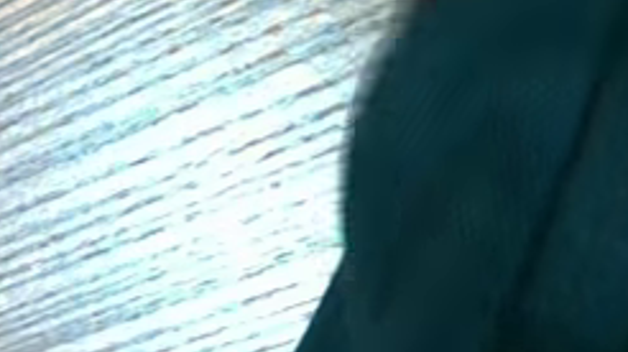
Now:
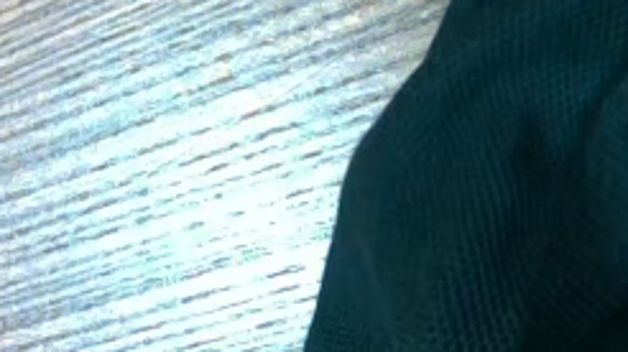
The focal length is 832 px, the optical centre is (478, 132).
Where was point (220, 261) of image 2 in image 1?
[283, 256]
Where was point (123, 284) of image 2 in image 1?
[175, 288]
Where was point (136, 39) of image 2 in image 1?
[171, 16]
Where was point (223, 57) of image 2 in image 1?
[271, 29]
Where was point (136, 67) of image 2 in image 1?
[174, 47]
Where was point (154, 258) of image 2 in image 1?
[208, 258]
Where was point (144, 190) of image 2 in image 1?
[191, 183]
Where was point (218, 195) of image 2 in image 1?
[275, 183]
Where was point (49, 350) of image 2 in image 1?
out of view
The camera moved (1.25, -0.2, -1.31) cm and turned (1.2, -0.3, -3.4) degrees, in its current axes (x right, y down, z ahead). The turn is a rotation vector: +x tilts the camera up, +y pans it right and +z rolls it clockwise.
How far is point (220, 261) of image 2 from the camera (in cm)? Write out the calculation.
In image 1: (283, 256)
Lens distortion: small
With the camera's turn undone = (283, 256) rotated by (-1.2, 0.3, 3.4) degrees = (279, 262)
Parallax in x = 279 - 220 = 59 px
Pixels from centre = 279 - 478 = -199 px
Depth = (focal length * move right - pixels from centre * move ahead) / parallax = (832 * 1.25 - (-199) * (-1.31)) / 59 = (1040 - 260.69) / 59 = 779.31 / 59 = 13.2 cm
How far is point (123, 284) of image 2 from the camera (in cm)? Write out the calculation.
In image 1: (175, 288)
Lens distortion: small
With the camera's turn undone = (175, 288) rotated by (-1.2, 0.3, 3.4) degrees = (169, 288)
Parallax in x = 169 - 123 = 46 px
Pixels from centre = 169 - 478 = -309 px
Depth = (focal length * move right - pixels from centre * move ahead) / parallax = (832 * 1.25 - (-309) * (-1.31)) / 46 = (1040 - 404.79) / 46 = 635.21 / 46 = 13.8 cm
